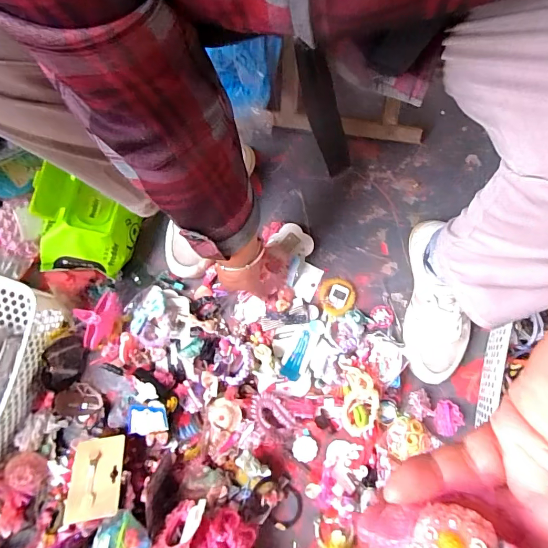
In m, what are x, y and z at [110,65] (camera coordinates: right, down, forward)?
(-0.090, -0.117, 0.217)

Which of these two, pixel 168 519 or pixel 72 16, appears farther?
pixel 168 519

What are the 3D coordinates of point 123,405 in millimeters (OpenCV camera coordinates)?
(-223, 196, 634)

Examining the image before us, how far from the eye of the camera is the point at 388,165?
0.642 metres

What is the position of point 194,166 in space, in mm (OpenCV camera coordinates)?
(-66, -92, 331)

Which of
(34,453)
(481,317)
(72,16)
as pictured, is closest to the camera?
(72,16)

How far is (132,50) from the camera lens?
21.3 cm

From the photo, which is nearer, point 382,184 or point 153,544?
point 153,544

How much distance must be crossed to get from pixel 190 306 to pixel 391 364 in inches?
12.42

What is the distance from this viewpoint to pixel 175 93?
0.260 meters

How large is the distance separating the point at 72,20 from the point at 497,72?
0.866ft

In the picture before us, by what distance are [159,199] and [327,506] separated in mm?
452

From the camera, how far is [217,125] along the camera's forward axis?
0.324 m

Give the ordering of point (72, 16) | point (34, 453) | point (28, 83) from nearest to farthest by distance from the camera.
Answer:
point (72, 16) < point (28, 83) < point (34, 453)

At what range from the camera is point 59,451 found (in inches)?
24.89

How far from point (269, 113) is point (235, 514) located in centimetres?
60.1

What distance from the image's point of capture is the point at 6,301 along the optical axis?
2.197 feet

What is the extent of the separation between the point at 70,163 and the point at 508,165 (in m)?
0.425

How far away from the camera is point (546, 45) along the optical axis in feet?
0.702

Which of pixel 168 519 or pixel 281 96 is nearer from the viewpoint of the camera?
pixel 168 519

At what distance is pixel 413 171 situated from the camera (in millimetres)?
634

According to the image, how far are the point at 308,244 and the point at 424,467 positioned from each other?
49.5 cm

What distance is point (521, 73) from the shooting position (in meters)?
0.232
